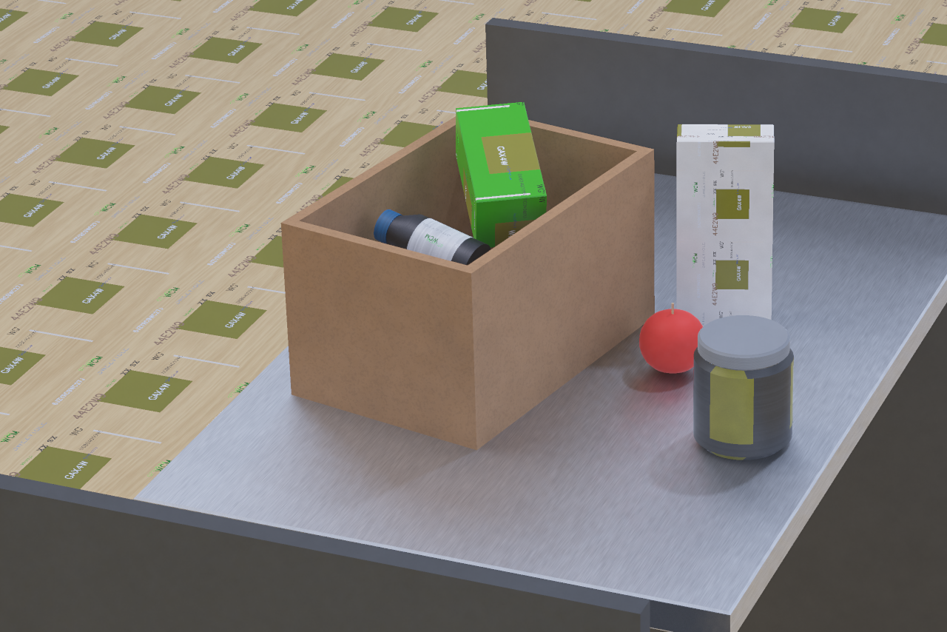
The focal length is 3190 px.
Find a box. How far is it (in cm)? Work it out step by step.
Location: (724, 220)
Edge pixels: (677, 225), (772, 225)
Span in the image = 772 − 677 = 95 px
Actual span ≈ 8.7 cm
Depth = focal length × actual span / span in the image = 3190 × 8.7 / 95 = 292.1 cm
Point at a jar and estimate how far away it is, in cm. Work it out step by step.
Location: (743, 387)
Edge pixels: (743, 315), (743, 459)
Span in the image = 459 − 315 = 144 px
Actual span ≈ 12.5 cm
Depth = focal length × actual span / span in the image = 3190 × 12.5 / 144 = 276.9 cm
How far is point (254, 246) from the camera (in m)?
4.942
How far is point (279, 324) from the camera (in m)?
4.700
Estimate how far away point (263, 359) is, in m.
4.602
